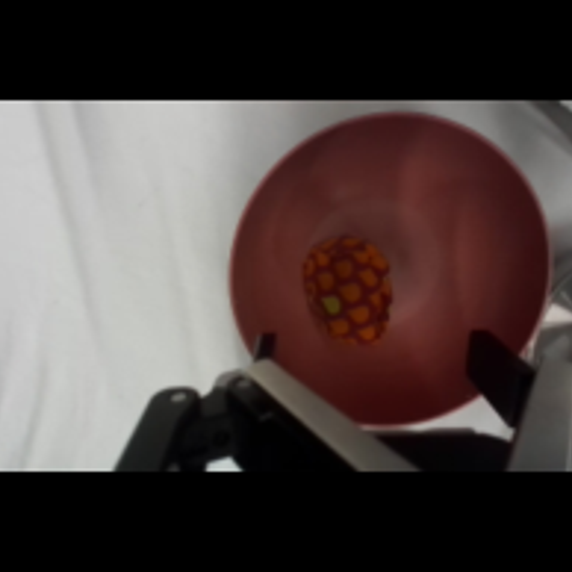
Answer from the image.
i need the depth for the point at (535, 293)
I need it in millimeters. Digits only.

198

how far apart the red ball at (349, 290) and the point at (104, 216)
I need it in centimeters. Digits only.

17.5

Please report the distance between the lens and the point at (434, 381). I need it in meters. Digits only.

0.230

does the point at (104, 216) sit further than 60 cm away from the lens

No

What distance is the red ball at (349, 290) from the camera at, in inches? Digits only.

8.4

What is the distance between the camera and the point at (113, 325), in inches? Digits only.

10.6

